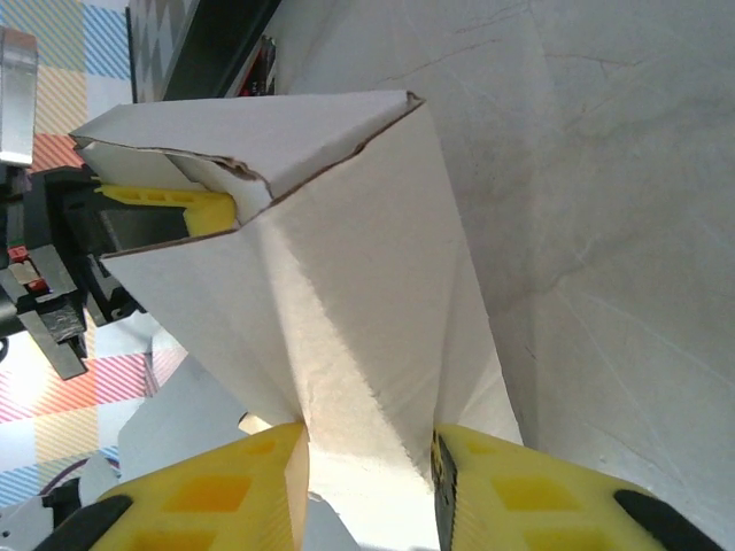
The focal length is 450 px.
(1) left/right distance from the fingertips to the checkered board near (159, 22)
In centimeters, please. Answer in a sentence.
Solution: The lateral move that lines the hand up with the checkered board near (159, 22) is 16.5 centimeters left.
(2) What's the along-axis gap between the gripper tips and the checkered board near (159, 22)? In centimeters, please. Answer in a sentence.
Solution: Depth-wise, along the approach, the checkered board near (159, 22) lies in front of the fingers by 34.1 centimeters.
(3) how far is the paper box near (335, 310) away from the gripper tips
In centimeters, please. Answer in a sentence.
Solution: The distance from the fingertips to the paper box near (335, 310) is 3.5 centimeters.
